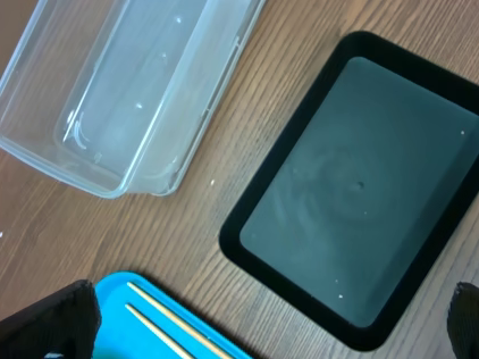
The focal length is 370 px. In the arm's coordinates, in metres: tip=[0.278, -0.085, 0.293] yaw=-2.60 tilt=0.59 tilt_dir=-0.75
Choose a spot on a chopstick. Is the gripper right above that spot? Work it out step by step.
Chopstick: pixel (198, 336)
Going straight down, the gripper lands at: (324, 238)
Error right in the image ≈ -0.136 m
Error up in the image ≈ -0.106 m
Image right, in the arm's axes = (cos(yaw), sin(yaw)) = (cos(-2.60), sin(-2.60)) = (-0.857, -0.516)
Image up, in the arm's axes = (-sin(yaw), cos(yaw)) = (0.516, -0.857)
Move = error right × image right + error up × image up = -0.136 × (-0.857, -0.516) + (-0.106) × (0.516, -0.857) = (0.062, 0.161) m
Goal = tip + move = (0.278, -0.085) + (0.062, 0.161) = (0.340, 0.076) m
Distance to move = √(0.062² + 0.161²) = 0.173 m
Lined up (within 0.02 m)? 0.173 ≥ 0.02, so no
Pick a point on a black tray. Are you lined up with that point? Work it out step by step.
Black tray: pixel (344, 218)
Going straight down, the gripper lands at: (324, 238)
Error right in the image ≈ 0.021 m
Error up in the image ≈ 0.021 m
Image right, in the arm's axes = (cos(yaw), sin(yaw)) = (cos(-2.60), sin(-2.60)) = (-0.857, -0.516)
Image up, in the arm's axes = (-sin(yaw), cos(yaw)) = (0.516, -0.857)
Move = error right × image right + error up × image up = 0.021 × (-0.857, -0.516) + 0.021 × (0.516, -0.857) = (-0.007, -0.029) m
Goal = tip + move = (0.278, -0.085) + (-0.007, -0.029) = (0.271, -0.114) m
Distance to move = √((-0.007)² + (-0.029)²) = 0.030 m
Lined up (within 0.02 m)? 0.030 ≥ 0.02, so no
